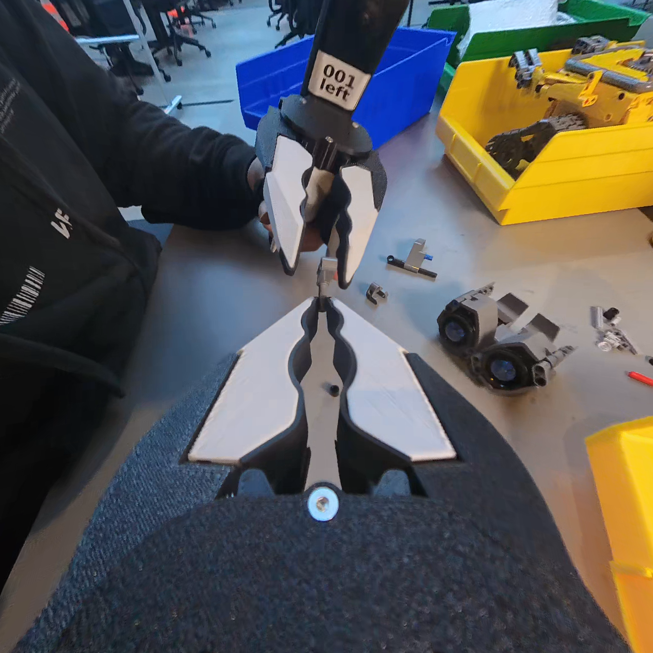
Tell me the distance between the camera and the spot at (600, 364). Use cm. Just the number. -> 22.5
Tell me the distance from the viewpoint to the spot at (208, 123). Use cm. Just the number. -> 221.6
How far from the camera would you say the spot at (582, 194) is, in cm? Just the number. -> 29.7
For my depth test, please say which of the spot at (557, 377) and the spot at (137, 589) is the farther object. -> spot at (557, 377)
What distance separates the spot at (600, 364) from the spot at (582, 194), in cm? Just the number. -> 19.6
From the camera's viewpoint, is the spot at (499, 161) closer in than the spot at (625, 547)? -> No.
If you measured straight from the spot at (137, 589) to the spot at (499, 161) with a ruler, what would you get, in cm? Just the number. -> 49.4
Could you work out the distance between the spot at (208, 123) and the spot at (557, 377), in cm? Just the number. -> 284.7
